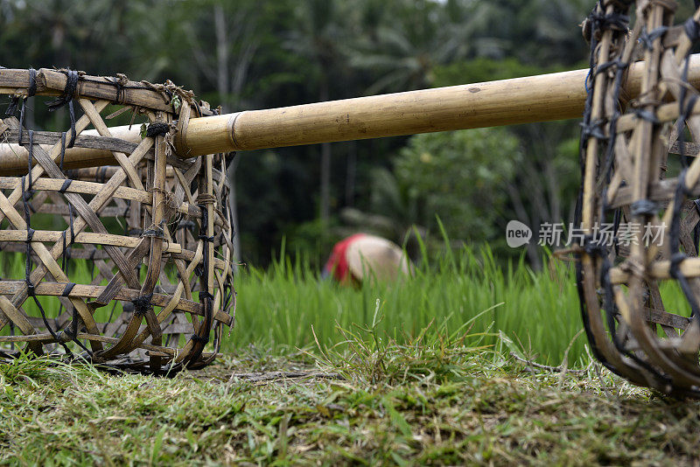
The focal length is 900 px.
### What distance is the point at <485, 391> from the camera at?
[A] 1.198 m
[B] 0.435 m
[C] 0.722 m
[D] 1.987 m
D

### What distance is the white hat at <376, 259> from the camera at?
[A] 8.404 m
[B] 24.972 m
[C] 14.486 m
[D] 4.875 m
D

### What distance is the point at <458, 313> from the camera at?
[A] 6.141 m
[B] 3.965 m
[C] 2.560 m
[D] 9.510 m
C

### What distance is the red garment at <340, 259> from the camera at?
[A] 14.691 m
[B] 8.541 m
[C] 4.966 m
C

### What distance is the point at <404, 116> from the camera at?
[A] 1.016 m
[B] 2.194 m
B

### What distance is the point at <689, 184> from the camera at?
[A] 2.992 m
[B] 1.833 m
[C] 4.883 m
B

